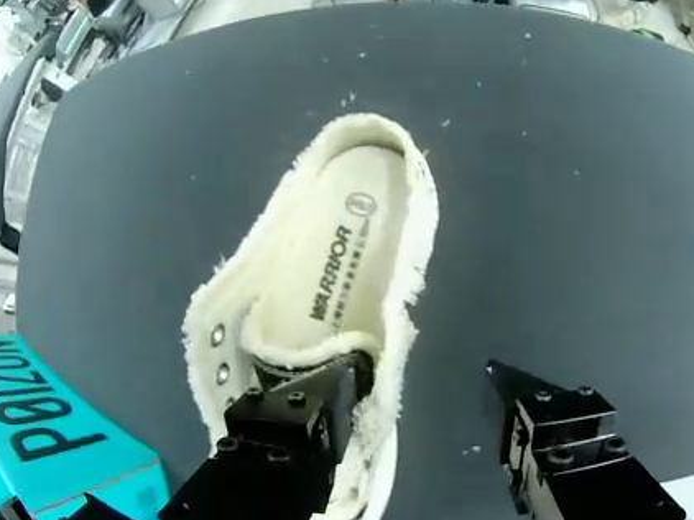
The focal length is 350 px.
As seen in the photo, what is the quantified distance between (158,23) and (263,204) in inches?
76.27

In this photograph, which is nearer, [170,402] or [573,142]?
[573,142]

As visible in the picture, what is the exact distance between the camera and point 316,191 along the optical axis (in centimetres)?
18.1

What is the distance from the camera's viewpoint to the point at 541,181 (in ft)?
0.59

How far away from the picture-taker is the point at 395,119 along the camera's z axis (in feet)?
0.69

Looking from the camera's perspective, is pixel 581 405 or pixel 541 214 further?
pixel 541 214

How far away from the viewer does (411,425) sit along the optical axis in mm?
187

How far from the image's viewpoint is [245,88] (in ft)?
0.82

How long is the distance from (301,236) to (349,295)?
39mm

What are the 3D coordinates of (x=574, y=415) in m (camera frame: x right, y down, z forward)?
(0.053, 0.039, 0.065)

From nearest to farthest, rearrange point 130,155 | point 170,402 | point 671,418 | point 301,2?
point 671,418 → point 170,402 → point 130,155 → point 301,2

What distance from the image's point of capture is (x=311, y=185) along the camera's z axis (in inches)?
6.99

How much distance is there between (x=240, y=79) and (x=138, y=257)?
169 mm

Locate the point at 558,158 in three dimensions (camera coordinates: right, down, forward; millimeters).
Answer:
(127, -62, 177)

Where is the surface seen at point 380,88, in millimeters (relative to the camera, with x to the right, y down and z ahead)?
(19, -116, 215)

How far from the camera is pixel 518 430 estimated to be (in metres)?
0.07

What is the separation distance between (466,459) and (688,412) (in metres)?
0.16

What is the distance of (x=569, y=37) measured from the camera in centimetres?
18.1

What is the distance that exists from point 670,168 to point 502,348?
0.17m

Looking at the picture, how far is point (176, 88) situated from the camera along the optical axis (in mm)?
277

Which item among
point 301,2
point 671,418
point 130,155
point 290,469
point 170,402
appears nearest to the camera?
point 290,469

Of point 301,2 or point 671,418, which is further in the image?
point 301,2

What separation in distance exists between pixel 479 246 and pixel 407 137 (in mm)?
76
